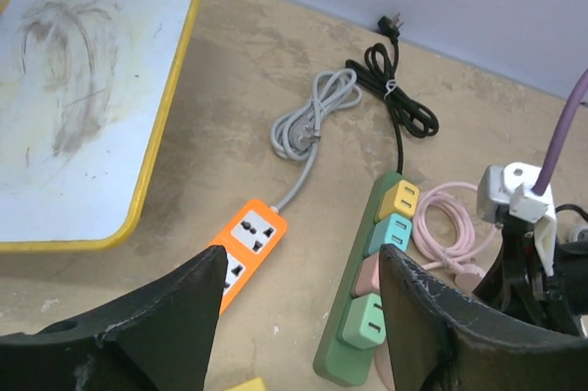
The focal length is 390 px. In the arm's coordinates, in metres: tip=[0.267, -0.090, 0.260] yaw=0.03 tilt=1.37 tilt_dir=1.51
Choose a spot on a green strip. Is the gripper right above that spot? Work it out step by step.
Green strip: pixel (342, 363)
Spot straight below the gripper: (203, 342)
Offset right in the image ~ 0.123 m
Offset up in the image ~ -0.016 m
Image right, in the arm's axes = (cos(yaw), sin(yaw)) = (cos(0.03), sin(0.03)) = (1.000, 0.030)
Image up, in the arm's axes = (-sin(yaw), cos(yaw)) = (-0.030, 1.000)
Move = offset right * image right + offset up * image up = 0.123 * (1.000, 0.030) + (-0.016) * (-0.030, 1.000) = (0.123, -0.012) m
Goal = tip + move = (0.267, -0.090) + (0.123, -0.012) = (0.390, -0.102) m
Distance to move = sqrt(0.123**2 + (-0.012)**2) = 0.124 m
Lined up (within 0.02 m)? 0.124 >= 0.02, so no
